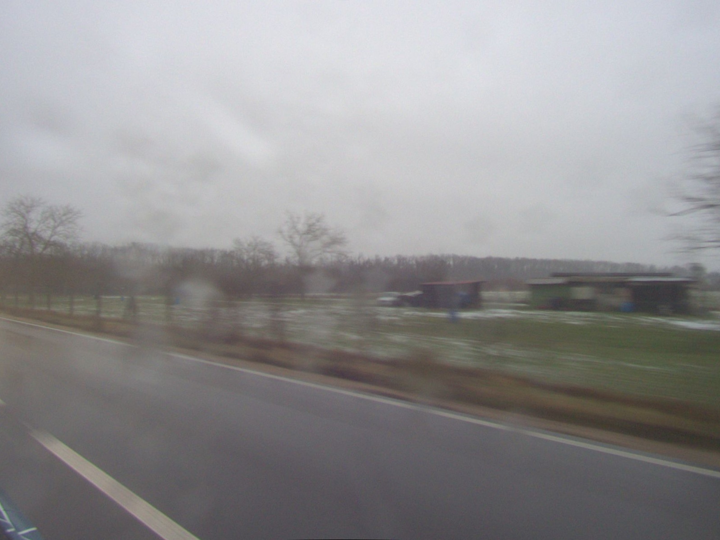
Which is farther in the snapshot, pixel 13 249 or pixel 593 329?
pixel 13 249

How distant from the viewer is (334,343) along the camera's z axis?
17.4 metres

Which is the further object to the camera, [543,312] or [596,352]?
[543,312]

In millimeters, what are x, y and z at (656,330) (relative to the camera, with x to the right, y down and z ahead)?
(14830, 2950, 22942)

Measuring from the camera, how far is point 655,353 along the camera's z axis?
50.8 feet

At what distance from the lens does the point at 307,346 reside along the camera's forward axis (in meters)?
16.7

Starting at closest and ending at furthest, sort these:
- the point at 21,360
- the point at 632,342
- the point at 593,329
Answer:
the point at 21,360
the point at 632,342
the point at 593,329

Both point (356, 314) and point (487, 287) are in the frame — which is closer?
point (487, 287)

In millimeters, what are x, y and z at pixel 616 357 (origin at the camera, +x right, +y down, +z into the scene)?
(8061, 2670, 14365)

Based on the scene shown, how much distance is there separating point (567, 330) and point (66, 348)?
847 inches

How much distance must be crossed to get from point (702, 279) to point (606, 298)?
630cm

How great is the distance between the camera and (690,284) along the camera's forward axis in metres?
30.7

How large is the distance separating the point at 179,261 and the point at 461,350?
6866cm

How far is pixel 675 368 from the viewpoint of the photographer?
12.4 m

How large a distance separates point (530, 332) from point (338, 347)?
10.3 meters

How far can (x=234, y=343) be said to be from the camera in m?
14.8

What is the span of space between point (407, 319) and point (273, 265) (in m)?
41.0

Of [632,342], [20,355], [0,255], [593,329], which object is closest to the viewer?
[20,355]

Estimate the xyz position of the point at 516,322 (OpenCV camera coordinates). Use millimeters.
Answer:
(9324, 3079, 27157)

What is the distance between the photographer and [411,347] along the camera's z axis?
1627 centimetres

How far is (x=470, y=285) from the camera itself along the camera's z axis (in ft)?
129

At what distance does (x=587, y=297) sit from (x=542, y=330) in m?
13.8

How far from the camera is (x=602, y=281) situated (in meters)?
34.4
